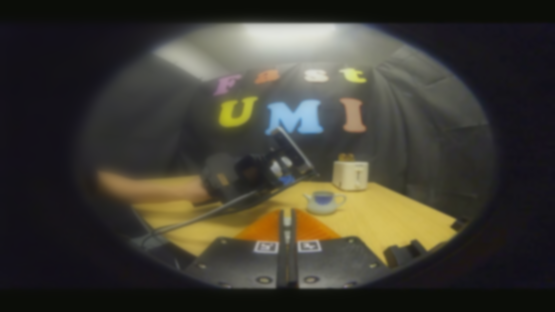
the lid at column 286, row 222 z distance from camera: 11.2 cm.
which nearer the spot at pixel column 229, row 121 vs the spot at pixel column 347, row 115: The spot at pixel column 347, row 115.
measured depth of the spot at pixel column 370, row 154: 70.0 cm.
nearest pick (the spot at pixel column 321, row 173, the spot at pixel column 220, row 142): The spot at pixel column 321, row 173.
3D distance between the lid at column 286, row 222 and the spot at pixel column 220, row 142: 95.2 cm.
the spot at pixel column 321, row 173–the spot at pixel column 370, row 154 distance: 38.3 cm.
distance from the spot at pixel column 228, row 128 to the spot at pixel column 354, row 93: 103.2 cm.
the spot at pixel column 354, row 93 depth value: 69.8 cm.
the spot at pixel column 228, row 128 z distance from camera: 91.3 cm.
